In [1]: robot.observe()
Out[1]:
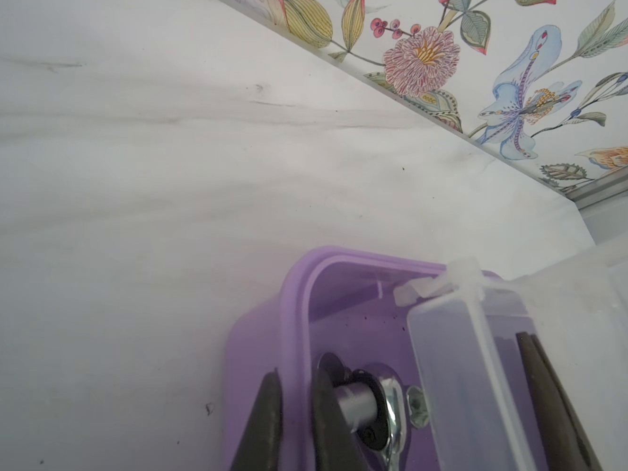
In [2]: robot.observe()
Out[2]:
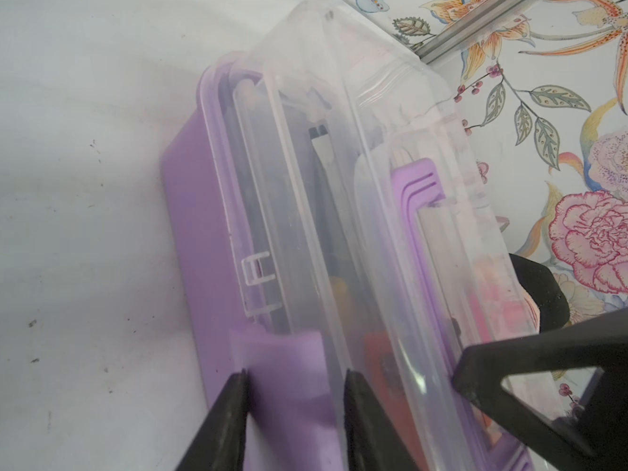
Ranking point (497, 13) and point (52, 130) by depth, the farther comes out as point (497, 13).
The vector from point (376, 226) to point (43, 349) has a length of one hundred forty-three millimetres.
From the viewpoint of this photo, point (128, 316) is one hundred fifty-five millimetres away.
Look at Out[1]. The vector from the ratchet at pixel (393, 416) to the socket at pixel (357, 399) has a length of twenty-one millimetres.
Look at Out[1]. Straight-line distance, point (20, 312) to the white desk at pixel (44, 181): fifty-four millimetres.
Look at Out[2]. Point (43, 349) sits one hundred twenty-nine millimetres from the camera.
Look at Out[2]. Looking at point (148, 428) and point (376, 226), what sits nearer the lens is point (376, 226).
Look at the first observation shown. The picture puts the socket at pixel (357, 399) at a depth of one hundred forty-four millimetres.
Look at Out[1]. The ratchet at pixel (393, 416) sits one hundred fifty millimetres from the camera.
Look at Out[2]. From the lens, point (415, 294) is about one hundred twelve millimetres away.
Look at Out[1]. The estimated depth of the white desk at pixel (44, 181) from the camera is one hundred thirty-six millimetres.
